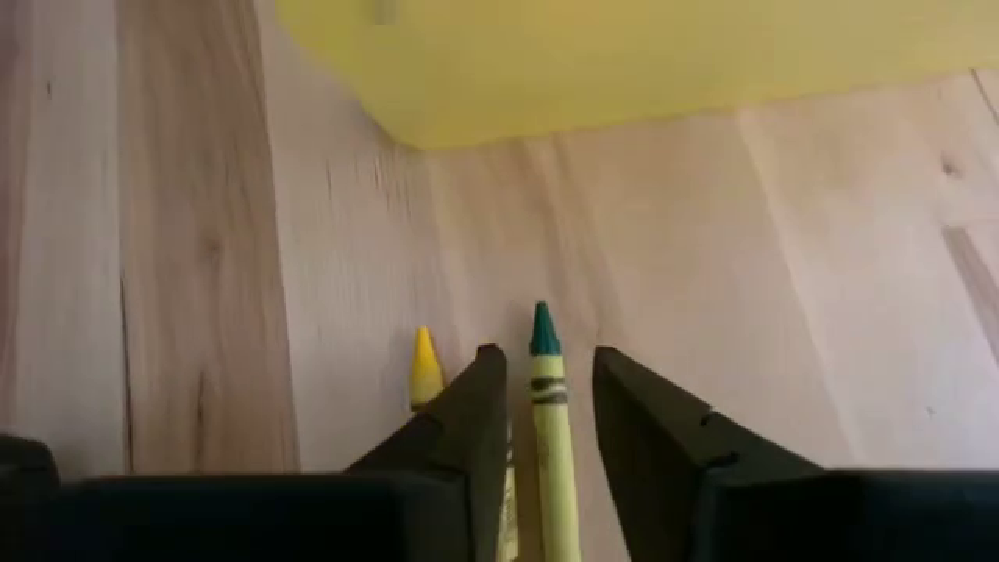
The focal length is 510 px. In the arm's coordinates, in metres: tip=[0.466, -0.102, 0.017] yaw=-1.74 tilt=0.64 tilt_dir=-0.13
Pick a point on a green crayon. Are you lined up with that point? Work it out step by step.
Green crayon: at (547, 409)
Where the gripper would land if lowered vertically: (555, 373)
Error right in the image: about -0.002 m
Error up in the image: about -0.008 m
Image right, in the arm's axes = (cos(yaw), sin(yaw)) = (cos(-1.74), sin(-1.74)) = (-0.168, -0.986)
Image up, in the arm's axes = (-sin(yaw), cos(yaw)) = (0.986, -0.168)
Move = error right * image right + error up * image up = -0.002 * (-0.168, -0.986) + (-0.008) * (0.986, -0.168) = (-0.008, 0.003) m
Goal = tip + move = (0.466, -0.102) + (-0.008, 0.003) = (0.458, -0.099) m
Length of the move = sqrt((-0.008)^2 + 0.003^2) = 0.009 m
Lined up (within 0.02 m)? 0.009 < 0.02, so yes
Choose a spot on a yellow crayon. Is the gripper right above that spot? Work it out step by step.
Yellow crayon: at (425, 370)
Where the gripper would land if lowered vertically: (555, 373)
Error right in the image: about -0.032 m
Error up in the image: about 0.002 m
Image right, in the arm's axes = (cos(yaw), sin(yaw)) = (cos(-1.74), sin(-1.74)) = (-0.168, -0.986)
Image up, in the arm's axes = (-sin(yaw), cos(yaw)) = (0.986, -0.168)
Move = error right * image right + error up * image up = -0.032 * (-0.168, -0.986) + 0.002 * (0.986, -0.168) = (0.007, 0.031) m
Goal = tip + move = (0.466, -0.102) + (0.007, 0.031) = (0.473, -0.071) m
Length of the move = sqrt(0.007^2 + 0.031^2) = 0.032 m
Lined up (within 0.02 m)? 0.032 >= 0.02, so no
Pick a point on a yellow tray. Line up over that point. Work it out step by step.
Yellow tray: at (656, 55)
Where the gripper would land if lowered vertically: (555, 373)
Error right in the image: about 0.023 m
Error up in the image: about 0.069 m
Image right, in the arm's axes = (cos(yaw), sin(yaw)) = (cos(-1.74), sin(-1.74)) = (-0.168, -0.986)
Image up, in the arm's axes = (-sin(yaw), cos(yaw)) = (0.986, -0.168)
Move = error right * image right + error up * image up = 0.023 * (-0.168, -0.986) + 0.069 * (0.986, -0.168) = (0.064, -0.034) m
Goal = tip + move = (0.466, -0.102) + (0.064, -0.034) = (0.530, -0.136) m
Length of the move = sqrt(0.064^2 + (-0.034)^2) = 0.072 m
Lined up before the move (within 0.02 m)? 0.072 >= 0.02, so no
